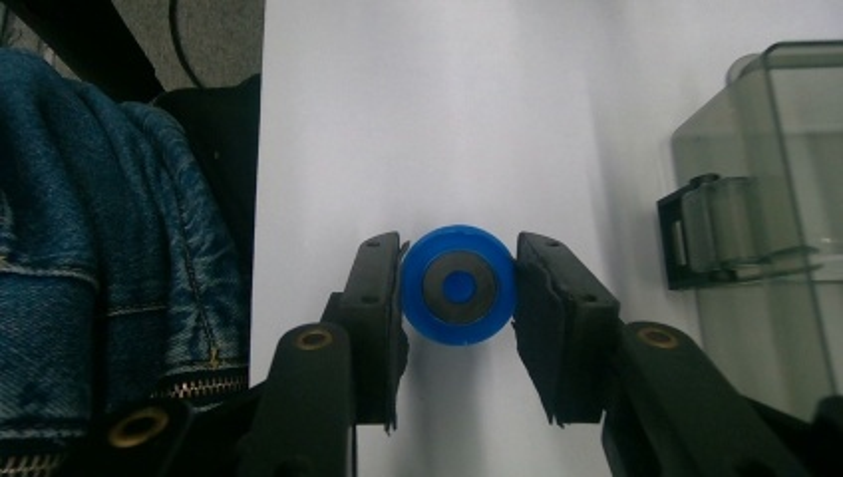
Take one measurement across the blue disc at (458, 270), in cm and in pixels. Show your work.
Physical size ≈ 2.4 cm
Opposite edges: (458, 225), (458, 344)
Apparent size = 344 - 225 = 119 px
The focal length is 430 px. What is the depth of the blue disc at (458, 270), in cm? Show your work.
Distance = focal length · physical size / apparent size = 430 · 2.4 / 119 = 8.7 cm
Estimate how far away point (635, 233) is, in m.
0.129
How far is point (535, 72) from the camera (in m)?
0.141
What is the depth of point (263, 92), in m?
0.141
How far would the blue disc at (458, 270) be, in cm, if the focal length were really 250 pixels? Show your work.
Distance = focal length · physical size / apparent size = 250 · 2.4 / 119 = 5.0 cm
